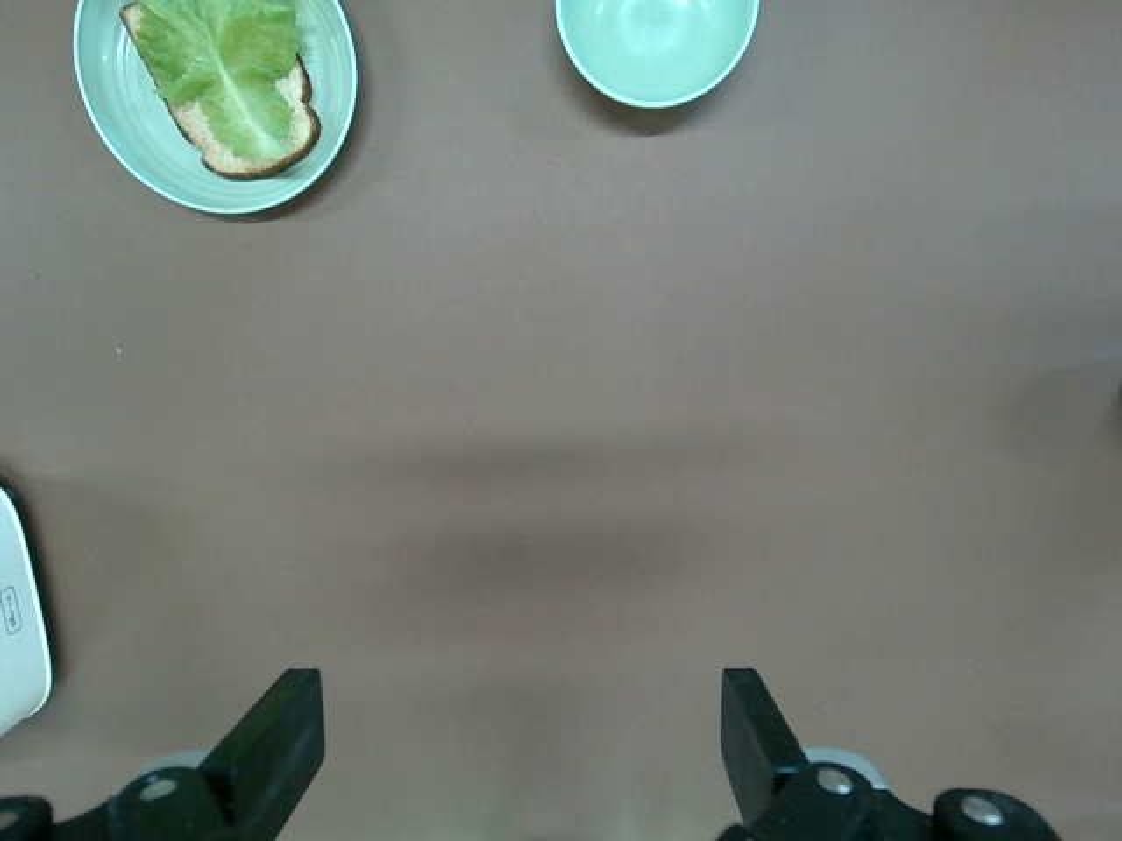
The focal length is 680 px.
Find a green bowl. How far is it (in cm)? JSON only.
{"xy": [658, 42], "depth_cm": 49.1}
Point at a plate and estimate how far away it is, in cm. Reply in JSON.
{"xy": [106, 106], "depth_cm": 49.4}
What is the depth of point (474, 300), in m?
0.539
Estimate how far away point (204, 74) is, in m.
0.475
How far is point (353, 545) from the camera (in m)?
0.582
